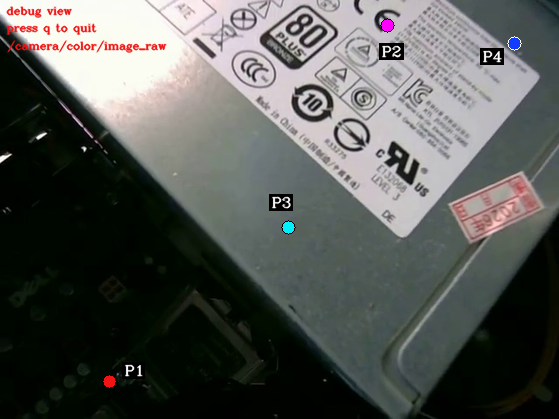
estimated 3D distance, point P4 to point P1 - 20 centimetres
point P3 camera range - 5 centimetres
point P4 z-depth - 6 centimetres
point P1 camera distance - 16 centimetres
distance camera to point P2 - 6 centimetres
